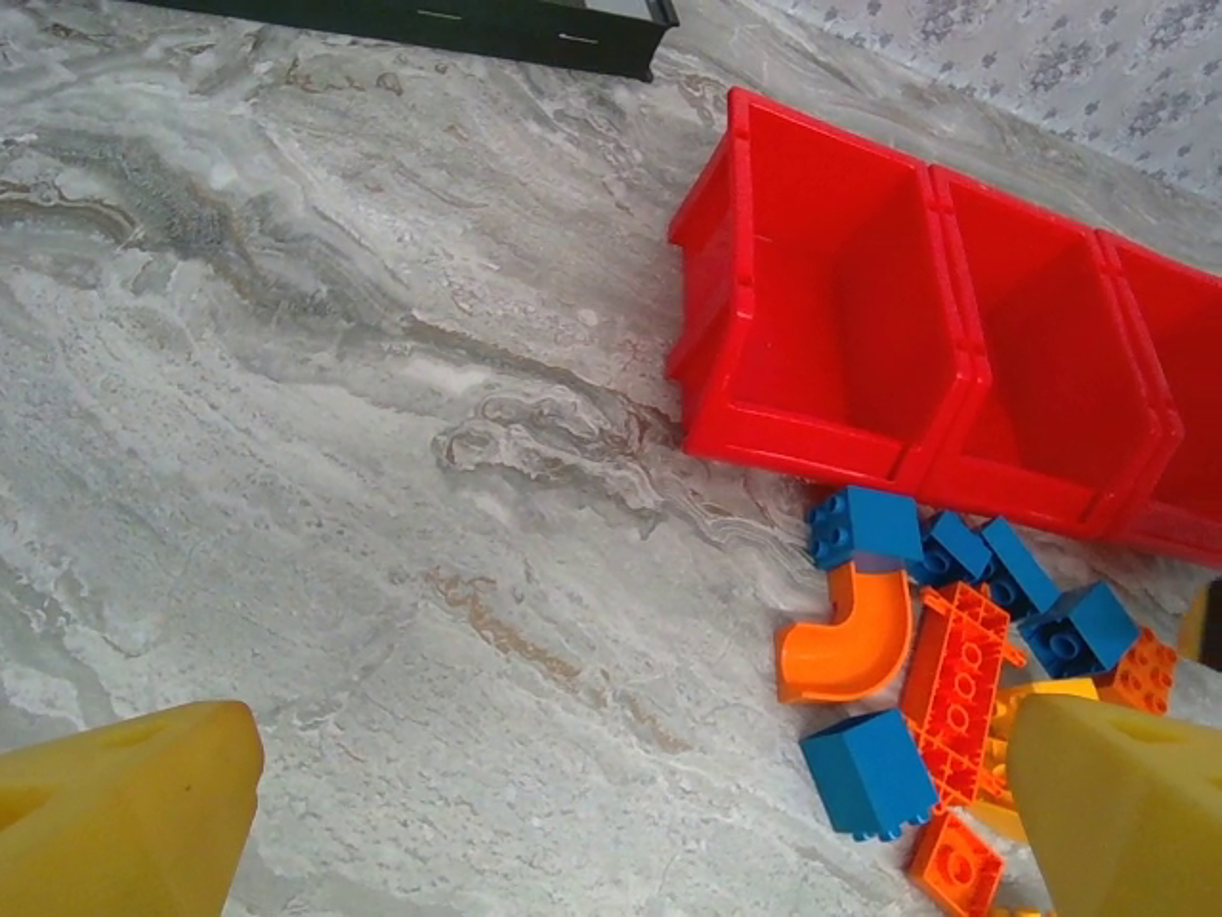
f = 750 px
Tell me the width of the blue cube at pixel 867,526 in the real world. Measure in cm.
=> Approximately 4.9 cm.
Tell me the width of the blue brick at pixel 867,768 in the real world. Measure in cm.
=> Approximately 4.2 cm.
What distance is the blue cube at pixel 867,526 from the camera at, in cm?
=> Looks like 33.9 cm.
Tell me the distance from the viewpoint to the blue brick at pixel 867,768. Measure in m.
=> 0.289 m, roughly.
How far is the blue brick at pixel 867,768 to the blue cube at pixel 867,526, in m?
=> 0.104 m
